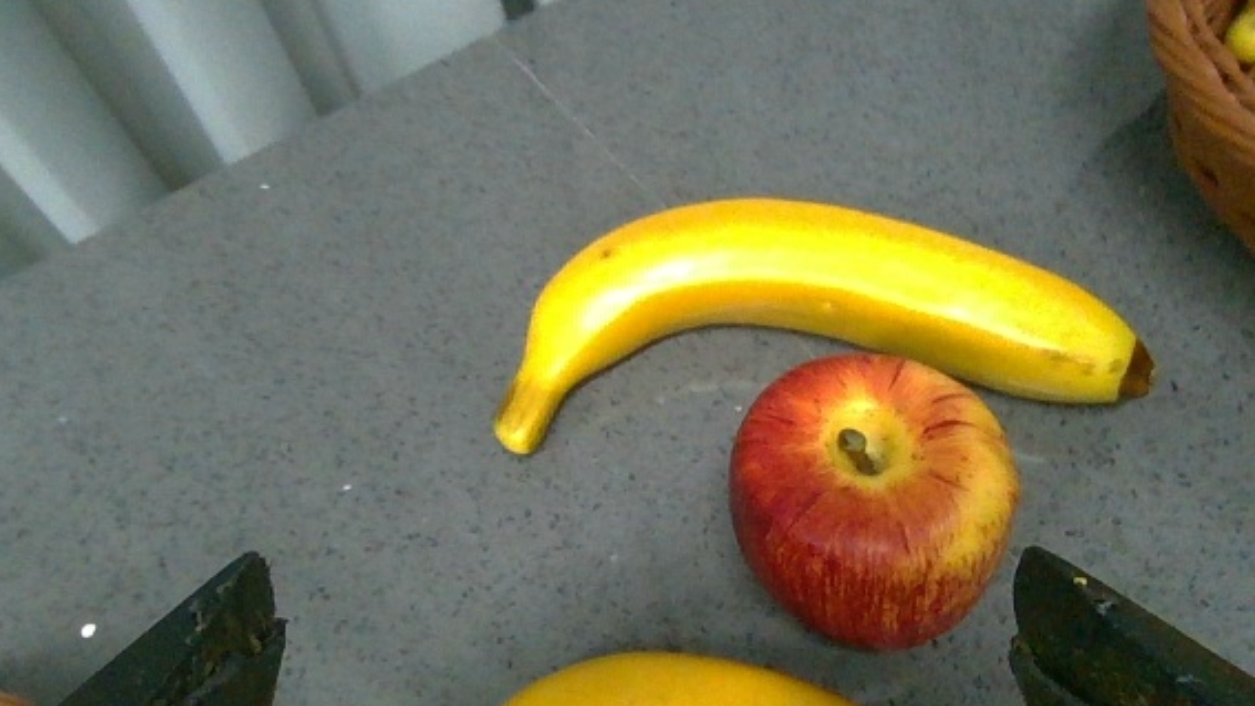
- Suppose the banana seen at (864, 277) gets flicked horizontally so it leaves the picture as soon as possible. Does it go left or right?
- right
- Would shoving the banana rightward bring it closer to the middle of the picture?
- no
